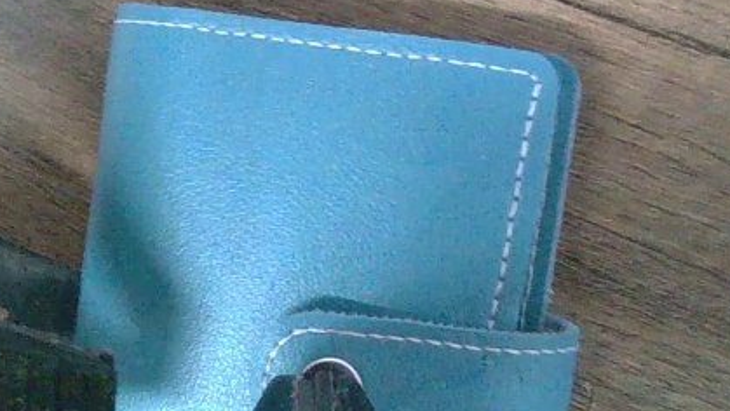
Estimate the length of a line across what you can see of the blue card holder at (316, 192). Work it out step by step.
Physical size ~ 7.9 cm
Edges: (82, 295), (575, 351)
Apparent size = sqrt((575 - 82)**2 + (351 - 295)**2) = 496 px
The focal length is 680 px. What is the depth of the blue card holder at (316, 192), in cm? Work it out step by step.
Depth = focal length * physical size / apparent size = 680 * 7.9 / 496 = 10.8 cm
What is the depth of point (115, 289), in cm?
11.2
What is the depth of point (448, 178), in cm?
9.8
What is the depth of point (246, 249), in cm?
10.4
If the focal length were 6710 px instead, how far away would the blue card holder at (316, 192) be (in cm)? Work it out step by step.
Depth = focal length * physical size / apparent size = 6710 * 7.9 / 496 = 106.9 cm
